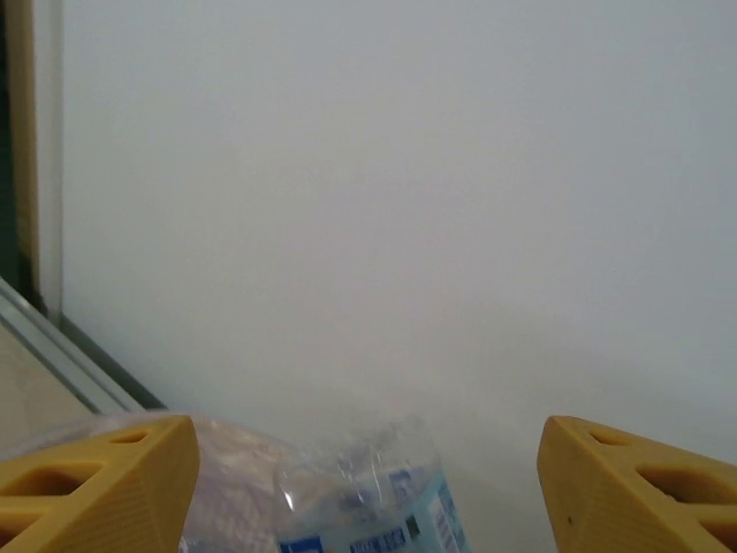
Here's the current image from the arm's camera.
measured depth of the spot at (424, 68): 33.0 centimeters
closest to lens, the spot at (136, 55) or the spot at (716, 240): the spot at (716, 240)
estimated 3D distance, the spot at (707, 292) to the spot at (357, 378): 28.7 centimeters
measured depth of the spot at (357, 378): 44.0 centimeters
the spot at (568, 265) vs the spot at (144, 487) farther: the spot at (568, 265)
